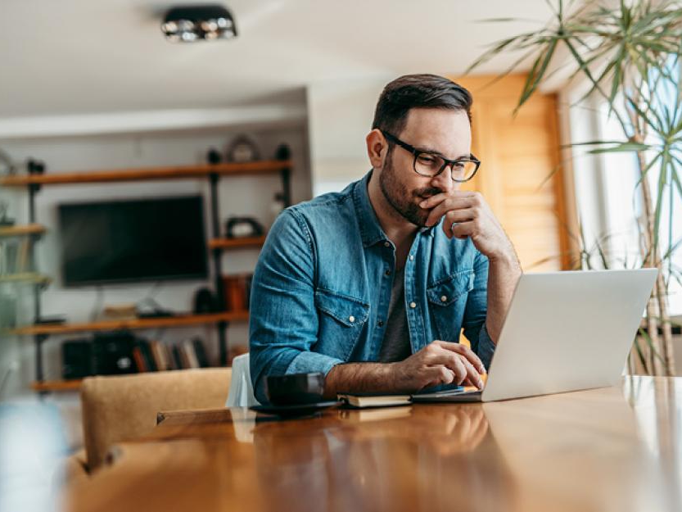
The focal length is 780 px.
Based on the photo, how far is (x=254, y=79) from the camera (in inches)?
204

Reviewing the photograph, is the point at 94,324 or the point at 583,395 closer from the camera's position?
the point at 583,395

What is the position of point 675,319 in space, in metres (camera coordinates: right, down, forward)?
(1.32, 0.25, 3.05)

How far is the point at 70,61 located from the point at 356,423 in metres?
4.25

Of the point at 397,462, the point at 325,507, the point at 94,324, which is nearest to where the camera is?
the point at 325,507

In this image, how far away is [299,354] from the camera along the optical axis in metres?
1.31

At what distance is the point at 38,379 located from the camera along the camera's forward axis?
618 centimetres

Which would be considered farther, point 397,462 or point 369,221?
point 369,221

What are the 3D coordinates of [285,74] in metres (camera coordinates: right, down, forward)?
(-0.36, -1.19, 5.11)

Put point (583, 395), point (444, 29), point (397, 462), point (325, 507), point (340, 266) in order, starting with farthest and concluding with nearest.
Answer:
point (444, 29) > point (340, 266) > point (583, 395) > point (397, 462) > point (325, 507)

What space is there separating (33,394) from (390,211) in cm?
119

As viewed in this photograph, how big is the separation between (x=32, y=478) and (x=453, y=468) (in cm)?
29

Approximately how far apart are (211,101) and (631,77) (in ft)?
12.4

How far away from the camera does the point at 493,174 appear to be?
5.16 meters

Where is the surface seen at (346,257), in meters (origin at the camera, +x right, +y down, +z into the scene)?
(0.01, 0.00, 1.54)

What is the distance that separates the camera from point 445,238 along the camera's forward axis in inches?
65.4

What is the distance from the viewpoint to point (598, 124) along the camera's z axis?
4836mm

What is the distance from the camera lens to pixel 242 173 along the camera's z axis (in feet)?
20.7

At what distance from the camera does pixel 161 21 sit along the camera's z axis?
4.11 metres

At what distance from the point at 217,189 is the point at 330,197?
15.7 feet

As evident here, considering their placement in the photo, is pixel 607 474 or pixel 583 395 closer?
pixel 607 474

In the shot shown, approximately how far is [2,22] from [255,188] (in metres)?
2.65

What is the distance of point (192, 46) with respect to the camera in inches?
177
